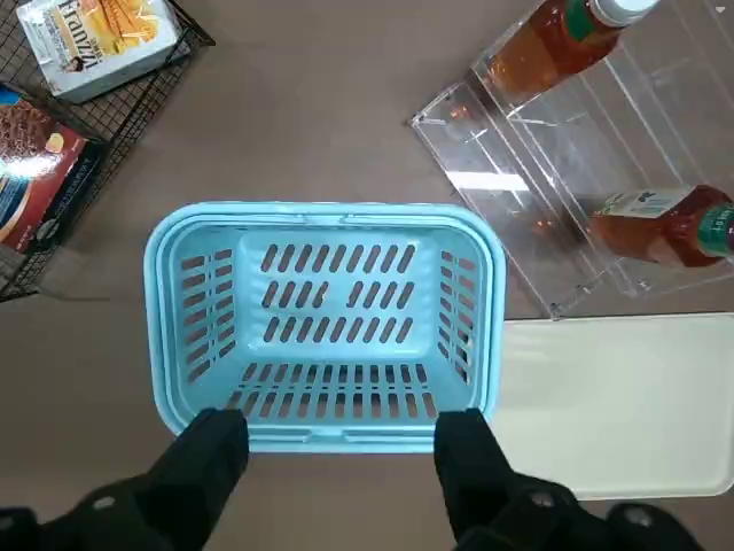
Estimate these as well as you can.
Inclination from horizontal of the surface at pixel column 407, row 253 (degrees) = 2
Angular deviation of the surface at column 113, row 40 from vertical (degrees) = 85
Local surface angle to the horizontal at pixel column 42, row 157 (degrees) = 2
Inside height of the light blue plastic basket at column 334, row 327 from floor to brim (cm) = 17.9
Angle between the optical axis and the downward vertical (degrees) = 9
